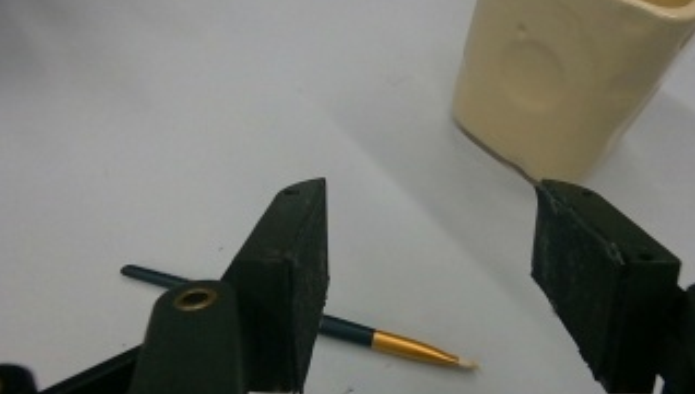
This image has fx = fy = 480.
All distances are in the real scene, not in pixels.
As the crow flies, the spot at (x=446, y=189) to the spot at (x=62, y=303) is 175 mm.
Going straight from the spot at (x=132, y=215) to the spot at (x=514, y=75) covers 184 mm.
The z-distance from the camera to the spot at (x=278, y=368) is 76 mm.
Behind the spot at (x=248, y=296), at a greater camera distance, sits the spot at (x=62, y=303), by 132 mm.
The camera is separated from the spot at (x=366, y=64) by 284 mm.
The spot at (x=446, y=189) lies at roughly 236 mm from the camera.
